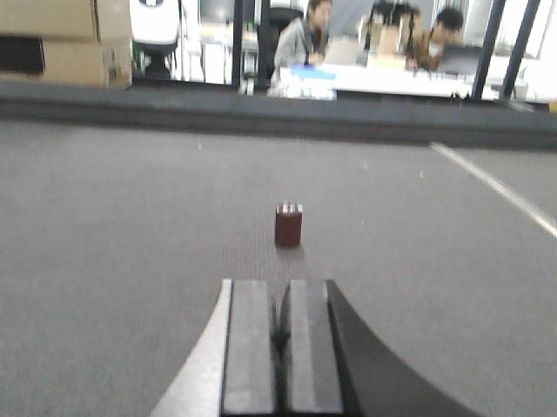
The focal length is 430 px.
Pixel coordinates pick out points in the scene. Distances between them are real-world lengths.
d(the spot at pixel column 348, row 357, the spot at pixel column 122, row 398)	25.3 centimeters
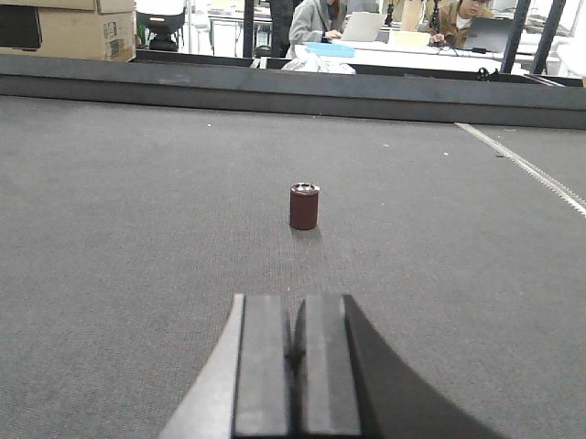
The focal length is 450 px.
d(the spot at pixel column 198, row 367, the spot at pixel column 569, row 243)	40.8 centimeters
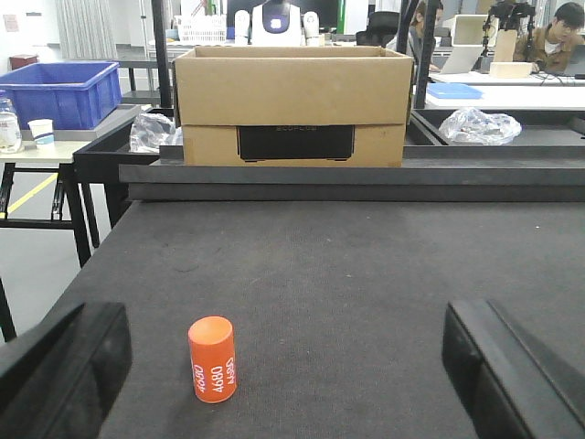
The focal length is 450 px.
d(the spot at pixel column 70, row 387, the spot at pixel column 318, row 416)	43.7 centimeters
